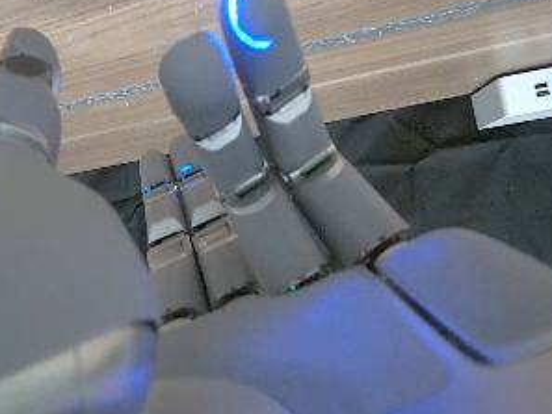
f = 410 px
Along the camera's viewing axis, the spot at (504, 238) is 632 mm out.
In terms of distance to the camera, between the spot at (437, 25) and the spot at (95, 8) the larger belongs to the spot at (437, 25).
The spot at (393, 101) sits 559 mm from the camera.
